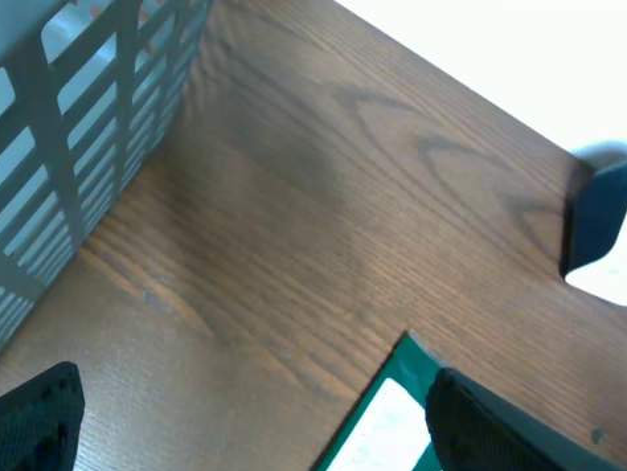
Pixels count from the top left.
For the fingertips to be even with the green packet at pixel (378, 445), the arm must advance 15 cm.
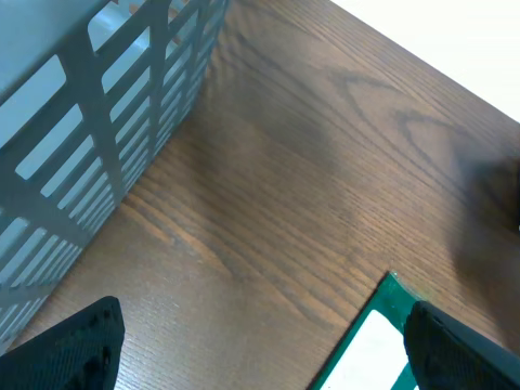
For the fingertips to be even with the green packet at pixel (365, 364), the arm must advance 15 cm.
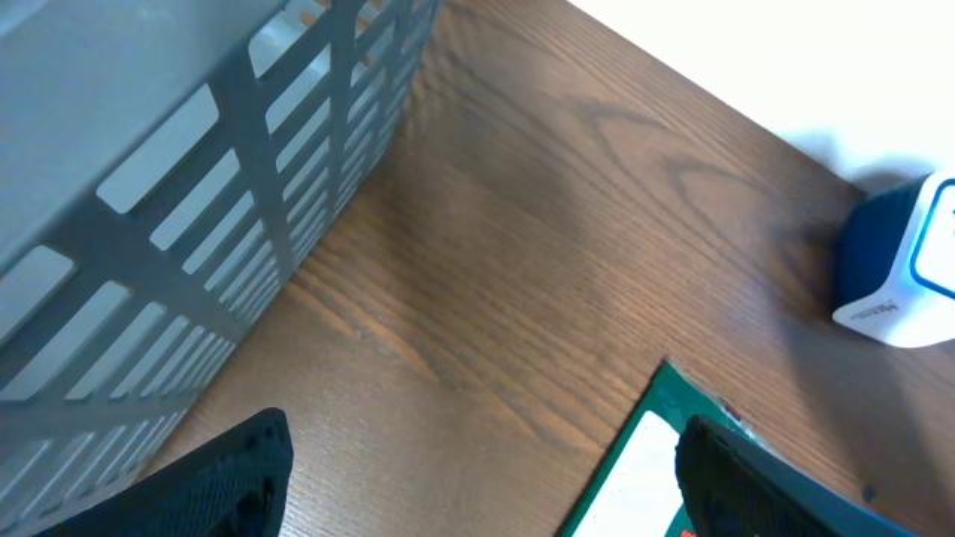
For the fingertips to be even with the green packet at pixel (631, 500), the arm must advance 15 cm.
